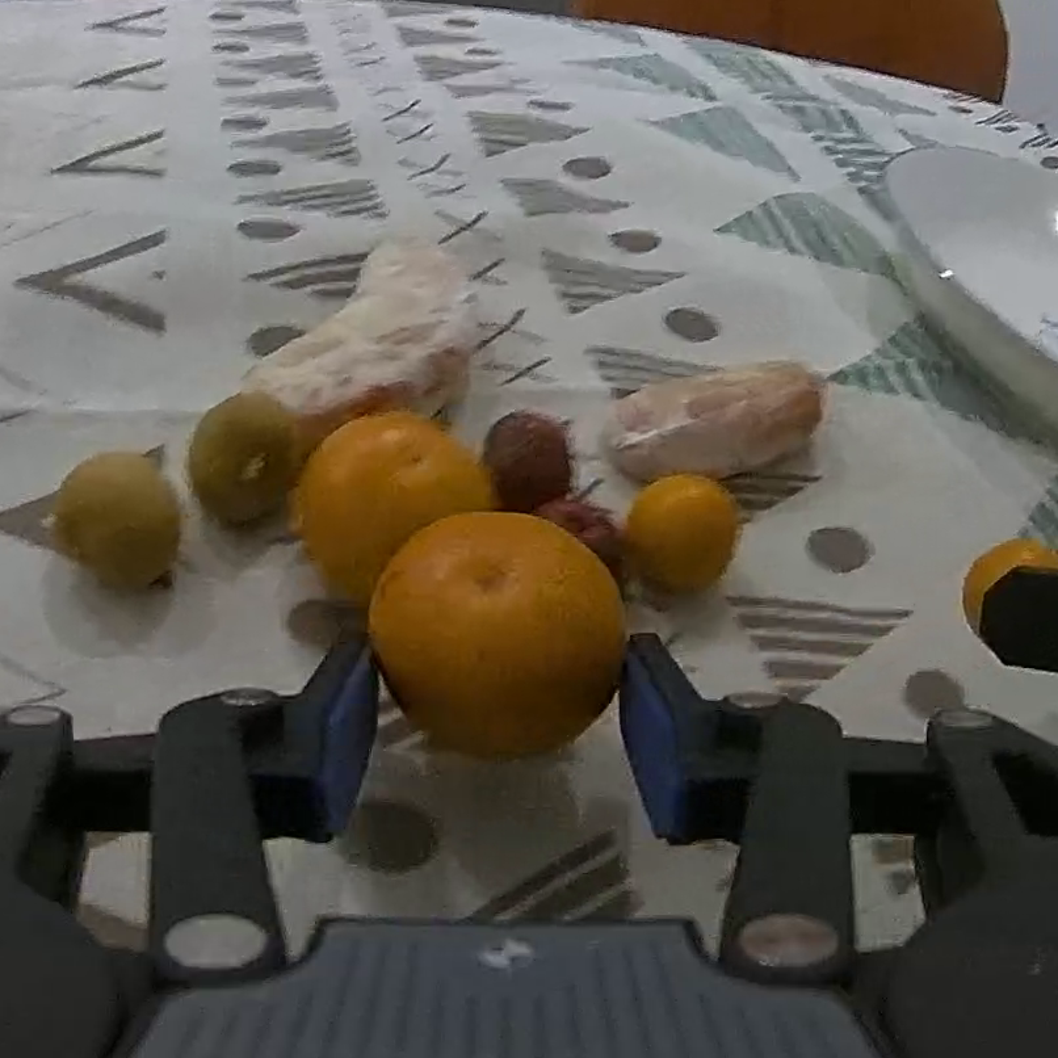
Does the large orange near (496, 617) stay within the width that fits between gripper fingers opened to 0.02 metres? Nope
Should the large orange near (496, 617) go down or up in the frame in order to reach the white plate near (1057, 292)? Up
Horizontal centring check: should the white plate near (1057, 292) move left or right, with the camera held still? Left
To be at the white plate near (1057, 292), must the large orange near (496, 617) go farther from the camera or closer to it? Farther
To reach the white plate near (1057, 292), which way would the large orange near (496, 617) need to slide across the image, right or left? Right
